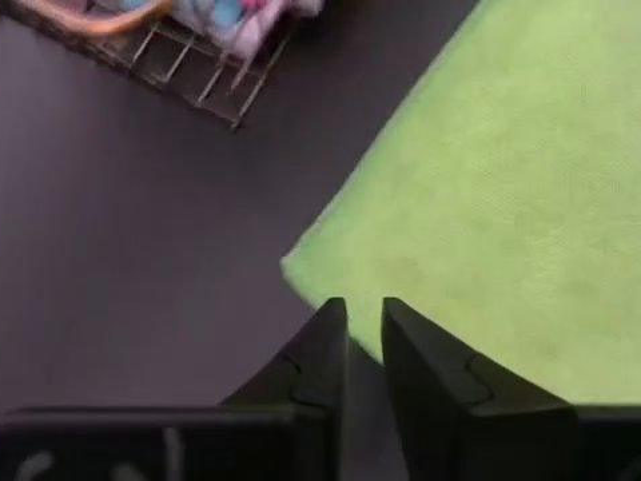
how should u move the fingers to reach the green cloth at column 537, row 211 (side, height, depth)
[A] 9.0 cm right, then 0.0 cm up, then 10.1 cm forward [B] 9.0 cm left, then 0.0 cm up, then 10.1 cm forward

[A]

